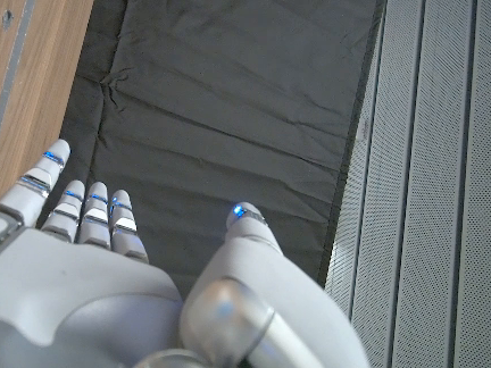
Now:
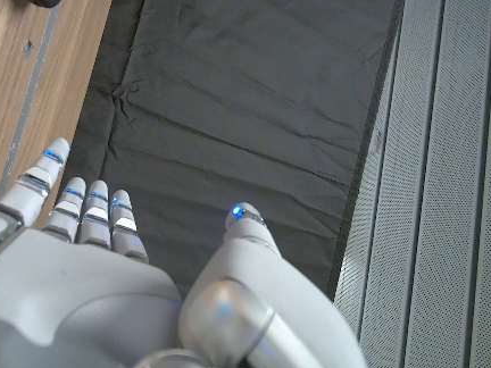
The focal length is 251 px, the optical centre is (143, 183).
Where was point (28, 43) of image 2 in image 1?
[8, 13]
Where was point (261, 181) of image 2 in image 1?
[253, 168]
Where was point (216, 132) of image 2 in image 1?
[207, 120]
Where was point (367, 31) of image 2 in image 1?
[353, 17]
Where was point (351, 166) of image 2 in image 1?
[340, 151]
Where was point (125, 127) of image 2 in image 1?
[115, 116]
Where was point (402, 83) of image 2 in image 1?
[387, 72]
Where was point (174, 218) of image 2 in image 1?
[167, 207]
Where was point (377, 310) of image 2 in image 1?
[367, 294]
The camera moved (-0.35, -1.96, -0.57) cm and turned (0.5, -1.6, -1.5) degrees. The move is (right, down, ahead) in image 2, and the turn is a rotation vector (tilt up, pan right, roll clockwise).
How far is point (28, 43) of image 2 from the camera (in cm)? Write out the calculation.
In image 1: (8, 13)
Lens distortion: small, but non-square pixels can throw off triangulation
Depth by eye ≈ 22.2 cm
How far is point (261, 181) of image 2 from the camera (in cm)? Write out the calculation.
In image 1: (253, 168)
Lens distortion: small
With the camera's turn undone = (253, 168) rotated by (-0.5, 1.6, 1.5) degrees = (262, 173)
Parallax in y = 173 - 181 = -8 px, too small to triangulate
Depth by eye ≈ 71.3 cm
